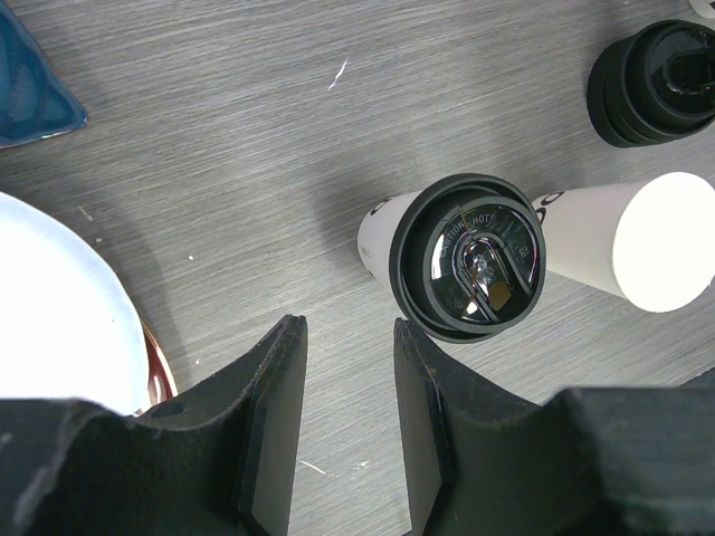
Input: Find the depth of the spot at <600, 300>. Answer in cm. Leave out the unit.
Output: 40.1
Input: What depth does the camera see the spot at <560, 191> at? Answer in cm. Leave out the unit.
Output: 36.8
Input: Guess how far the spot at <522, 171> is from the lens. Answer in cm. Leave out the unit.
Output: 35.4
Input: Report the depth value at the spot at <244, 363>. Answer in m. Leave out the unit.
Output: 0.099
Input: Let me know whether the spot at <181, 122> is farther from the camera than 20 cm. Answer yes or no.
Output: Yes
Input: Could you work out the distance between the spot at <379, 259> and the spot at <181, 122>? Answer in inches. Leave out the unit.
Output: 6.1
